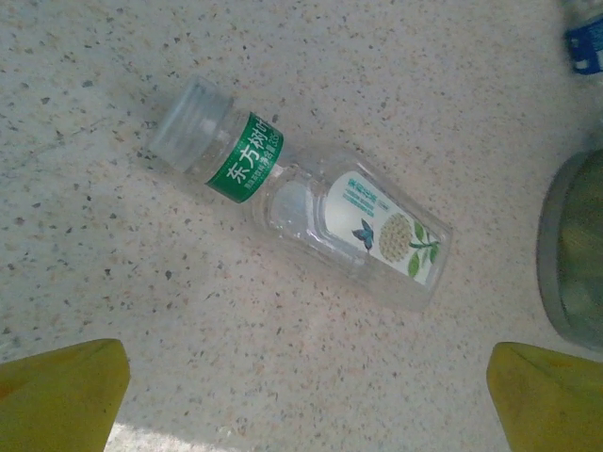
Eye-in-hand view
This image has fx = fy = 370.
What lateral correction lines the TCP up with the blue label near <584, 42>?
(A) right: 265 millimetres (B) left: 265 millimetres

A

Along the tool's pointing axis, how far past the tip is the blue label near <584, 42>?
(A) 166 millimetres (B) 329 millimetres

B

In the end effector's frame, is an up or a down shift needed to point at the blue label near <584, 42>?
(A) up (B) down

A

